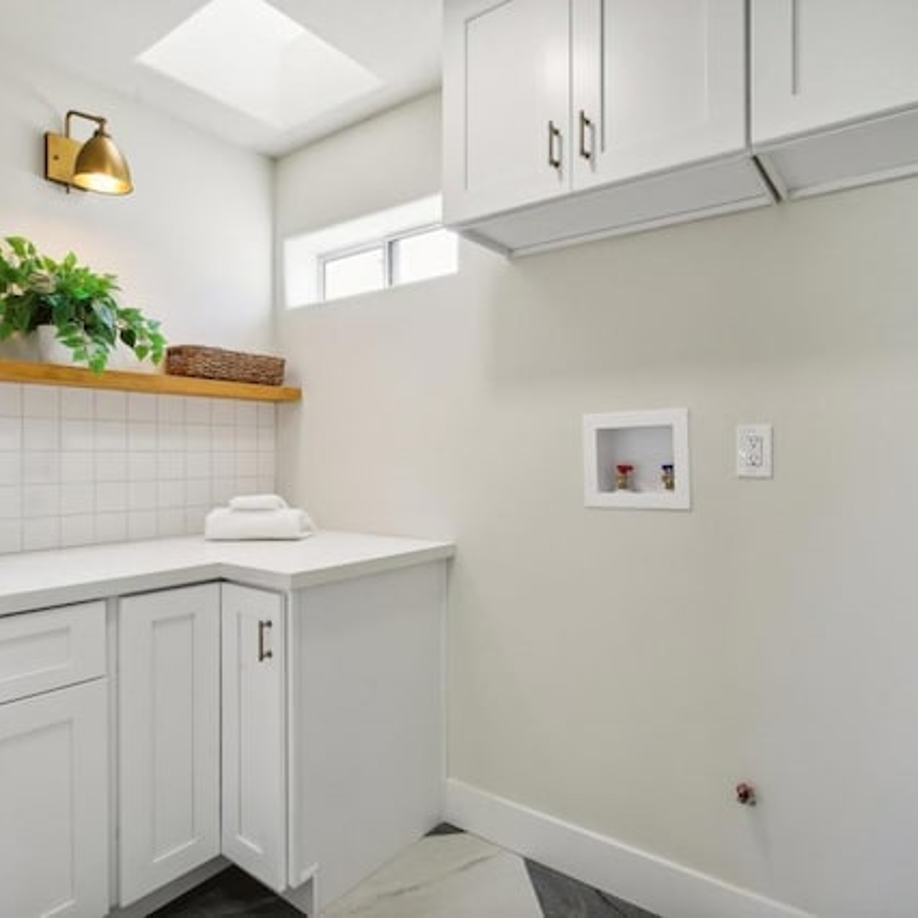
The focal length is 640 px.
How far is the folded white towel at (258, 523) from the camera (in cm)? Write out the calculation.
Edge pixels: (204, 523), (312, 523)
Real span ≈ 35.3 cm
Apparent span = 312 - 204 = 108 px
Distance from the camera = focal length · real span / apparent span = 640 · 35.3 / 108 = 209.2 cm
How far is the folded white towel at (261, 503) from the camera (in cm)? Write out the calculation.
Edge pixels: (226, 505), (288, 504)
Real span ≈ 20.6 cm
Apparent span = √((288 - 226)² + (505 - 504)²) = 62 px
Distance from the camera = focal length · real span / apparent span = 640 · 20.6 / 62 = 212.6 cm
